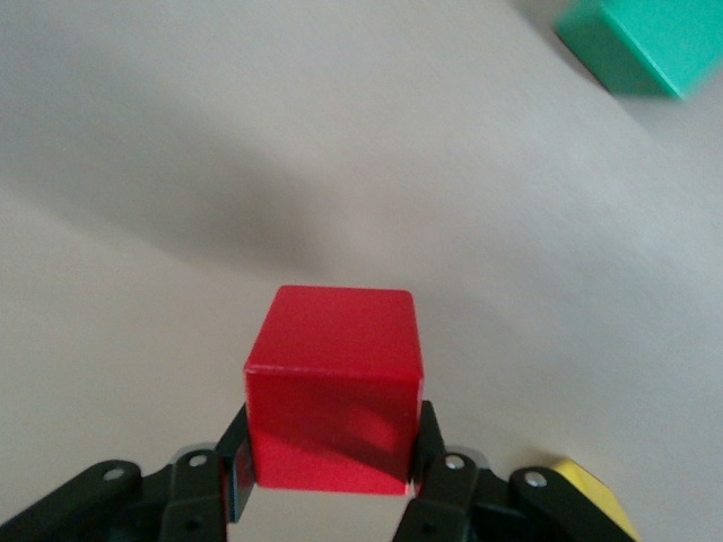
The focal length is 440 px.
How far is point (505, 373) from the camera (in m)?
0.284
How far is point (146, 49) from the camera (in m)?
0.214
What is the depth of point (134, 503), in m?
0.106
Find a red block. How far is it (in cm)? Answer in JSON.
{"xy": [330, 390], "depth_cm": 12.1}
